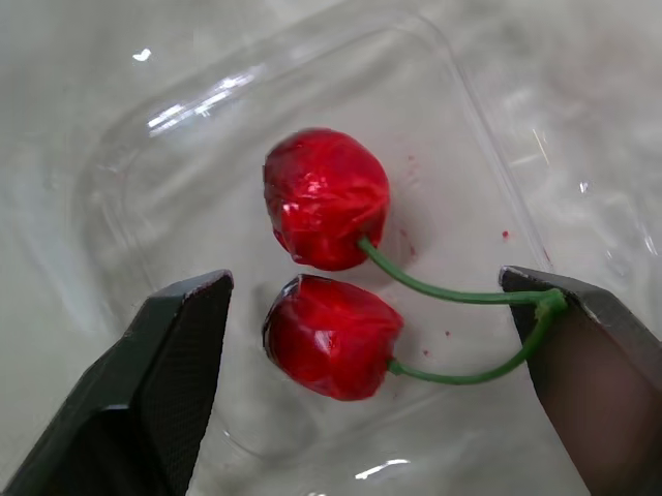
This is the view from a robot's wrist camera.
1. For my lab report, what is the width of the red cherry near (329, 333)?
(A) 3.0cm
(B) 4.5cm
(A) 3.0cm
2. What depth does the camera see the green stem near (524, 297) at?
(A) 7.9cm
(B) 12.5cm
(A) 7.9cm
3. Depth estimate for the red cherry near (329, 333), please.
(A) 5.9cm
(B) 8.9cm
(B) 8.9cm
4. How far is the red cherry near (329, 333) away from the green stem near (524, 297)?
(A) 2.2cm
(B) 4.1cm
(B) 4.1cm
